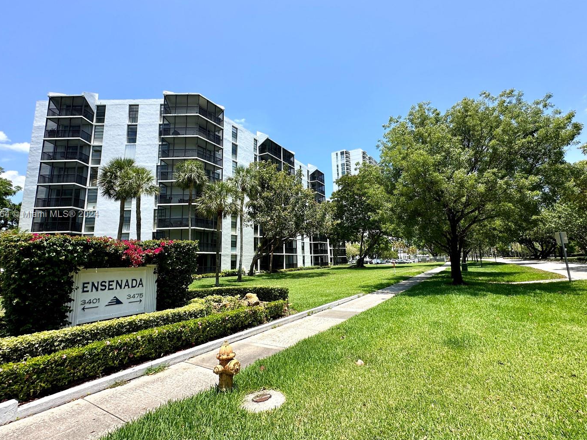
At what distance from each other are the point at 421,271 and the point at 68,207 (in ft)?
134

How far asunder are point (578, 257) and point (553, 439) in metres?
68.2

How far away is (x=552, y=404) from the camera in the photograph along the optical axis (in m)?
3.34

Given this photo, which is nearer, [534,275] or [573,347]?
[573,347]

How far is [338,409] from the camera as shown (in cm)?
352

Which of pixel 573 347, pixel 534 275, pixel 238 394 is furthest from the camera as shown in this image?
pixel 534 275

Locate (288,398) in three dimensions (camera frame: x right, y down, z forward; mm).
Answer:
(-47, 2481, 3888)

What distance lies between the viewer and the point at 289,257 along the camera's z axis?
163 ft

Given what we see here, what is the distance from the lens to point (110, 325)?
6351 millimetres

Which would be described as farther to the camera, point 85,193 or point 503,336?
point 85,193

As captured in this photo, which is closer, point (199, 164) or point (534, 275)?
point (534, 275)

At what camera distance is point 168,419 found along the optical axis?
3.53 metres

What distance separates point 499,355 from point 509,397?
1799 mm

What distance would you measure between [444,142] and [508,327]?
33.2 ft

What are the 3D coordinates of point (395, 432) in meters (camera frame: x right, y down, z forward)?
(1.12, 2.31, 2.99)

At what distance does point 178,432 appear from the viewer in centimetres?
325

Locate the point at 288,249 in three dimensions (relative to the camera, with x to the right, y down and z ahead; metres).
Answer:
(-0.76, 5.13, 48.71)

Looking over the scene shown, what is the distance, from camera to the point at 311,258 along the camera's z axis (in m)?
59.2

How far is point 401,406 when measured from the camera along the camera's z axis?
3.49 m

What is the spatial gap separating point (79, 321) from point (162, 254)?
2.50 meters

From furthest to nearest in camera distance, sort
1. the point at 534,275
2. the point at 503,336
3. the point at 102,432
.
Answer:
1. the point at 534,275
2. the point at 503,336
3. the point at 102,432

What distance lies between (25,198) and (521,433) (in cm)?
4452

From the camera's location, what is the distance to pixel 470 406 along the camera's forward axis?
11.1ft
